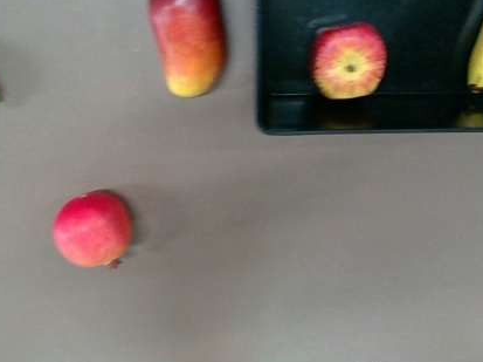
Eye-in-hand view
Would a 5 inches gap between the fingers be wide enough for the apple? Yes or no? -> yes
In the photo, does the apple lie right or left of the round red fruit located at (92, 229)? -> right
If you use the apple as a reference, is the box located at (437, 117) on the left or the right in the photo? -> right
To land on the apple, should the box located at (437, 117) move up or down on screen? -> up
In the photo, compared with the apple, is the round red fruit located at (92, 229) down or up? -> down
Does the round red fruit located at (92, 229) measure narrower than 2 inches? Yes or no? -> no
